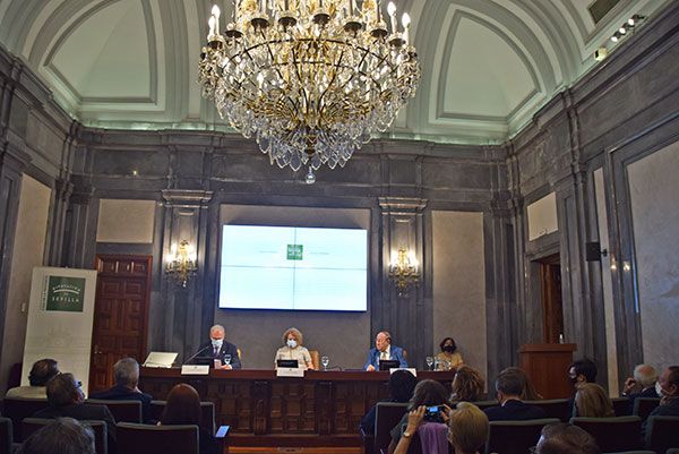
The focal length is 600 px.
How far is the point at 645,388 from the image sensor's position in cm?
438

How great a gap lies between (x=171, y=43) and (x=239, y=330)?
406 centimetres

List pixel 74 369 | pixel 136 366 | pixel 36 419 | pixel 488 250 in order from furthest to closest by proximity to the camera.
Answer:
pixel 488 250, pixel 74 369, pixel 136 366, pixel 36 419

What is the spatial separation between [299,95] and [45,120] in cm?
413

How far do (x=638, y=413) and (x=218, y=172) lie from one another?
20.7ft

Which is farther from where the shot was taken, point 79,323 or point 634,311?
point 79,323

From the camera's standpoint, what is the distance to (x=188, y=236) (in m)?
8.29

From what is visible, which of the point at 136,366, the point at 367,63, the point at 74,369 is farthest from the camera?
the point at 74,369

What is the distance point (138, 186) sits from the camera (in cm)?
848

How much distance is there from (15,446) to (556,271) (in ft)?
23.7

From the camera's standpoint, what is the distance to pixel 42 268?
7.26 meters

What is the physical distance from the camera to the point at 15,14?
22.0ft

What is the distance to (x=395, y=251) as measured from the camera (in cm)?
854

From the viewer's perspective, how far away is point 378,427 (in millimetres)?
3854

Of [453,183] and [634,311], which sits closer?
[634,311]

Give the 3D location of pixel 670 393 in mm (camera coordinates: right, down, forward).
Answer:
(2005, 1008, 3660)

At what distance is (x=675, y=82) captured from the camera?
17.6 ft

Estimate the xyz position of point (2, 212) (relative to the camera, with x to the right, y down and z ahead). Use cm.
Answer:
(-365, -16, 654)

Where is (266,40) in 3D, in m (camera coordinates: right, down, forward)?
(-0.60, -1.55, 5.00)

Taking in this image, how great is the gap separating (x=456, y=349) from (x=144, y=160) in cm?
514

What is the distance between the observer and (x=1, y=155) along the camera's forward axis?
649cm

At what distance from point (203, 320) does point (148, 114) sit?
3.11m

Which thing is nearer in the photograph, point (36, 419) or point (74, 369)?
point (36, 419)
